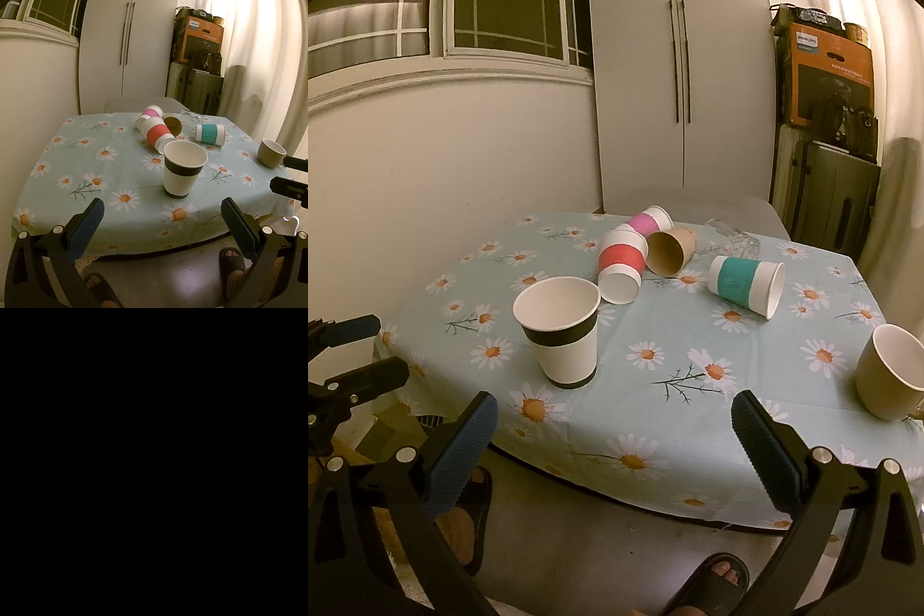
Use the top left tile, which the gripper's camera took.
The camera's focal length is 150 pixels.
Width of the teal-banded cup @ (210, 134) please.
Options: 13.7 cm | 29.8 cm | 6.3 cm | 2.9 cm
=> 6.3 cm
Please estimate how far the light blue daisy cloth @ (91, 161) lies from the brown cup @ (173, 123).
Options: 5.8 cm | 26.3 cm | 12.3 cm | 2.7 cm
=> 26.3 cm
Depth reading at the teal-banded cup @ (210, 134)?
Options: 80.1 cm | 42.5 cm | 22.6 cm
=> 42.5 cm
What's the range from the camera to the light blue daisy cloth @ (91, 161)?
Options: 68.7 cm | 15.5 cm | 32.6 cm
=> 32.6 cm
